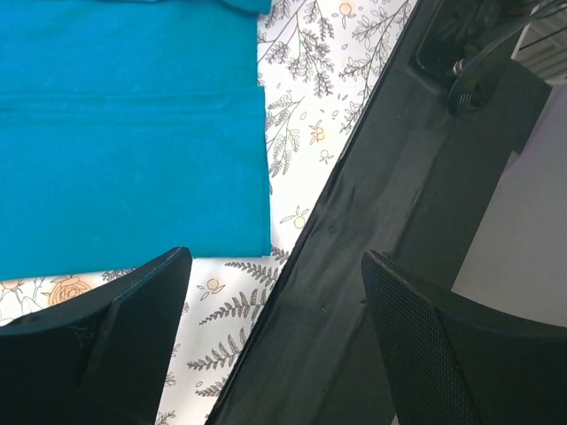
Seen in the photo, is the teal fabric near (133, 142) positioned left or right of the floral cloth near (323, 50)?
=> left
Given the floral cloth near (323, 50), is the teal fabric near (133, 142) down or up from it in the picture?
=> down
